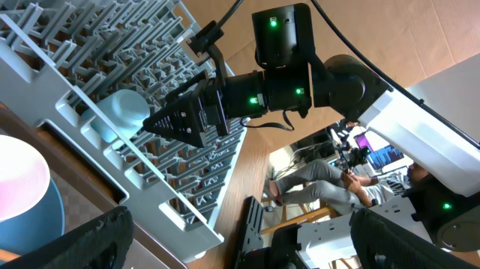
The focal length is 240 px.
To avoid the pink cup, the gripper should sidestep right.
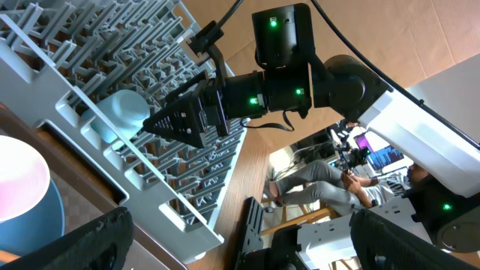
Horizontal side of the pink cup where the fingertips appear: right
